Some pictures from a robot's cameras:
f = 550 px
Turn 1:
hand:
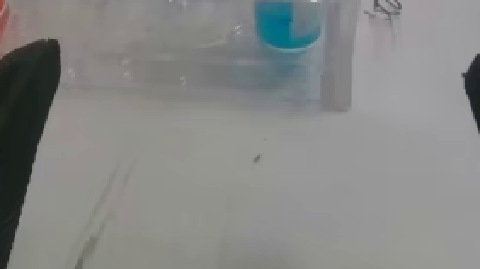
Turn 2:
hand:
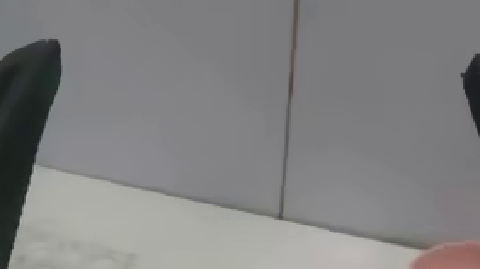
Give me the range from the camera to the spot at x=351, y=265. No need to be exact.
24 inches
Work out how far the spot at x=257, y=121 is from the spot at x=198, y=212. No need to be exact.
6 inches
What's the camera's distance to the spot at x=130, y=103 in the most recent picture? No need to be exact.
26 inches
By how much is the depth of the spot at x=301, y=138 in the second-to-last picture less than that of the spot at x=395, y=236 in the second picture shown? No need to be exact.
16 inches
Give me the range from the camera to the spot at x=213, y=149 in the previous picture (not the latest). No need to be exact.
10 inches
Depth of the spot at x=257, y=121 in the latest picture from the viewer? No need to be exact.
25 inches
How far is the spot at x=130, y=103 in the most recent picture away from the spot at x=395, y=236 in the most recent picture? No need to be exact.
14 inches
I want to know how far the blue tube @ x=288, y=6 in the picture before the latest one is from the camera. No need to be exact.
8 inches
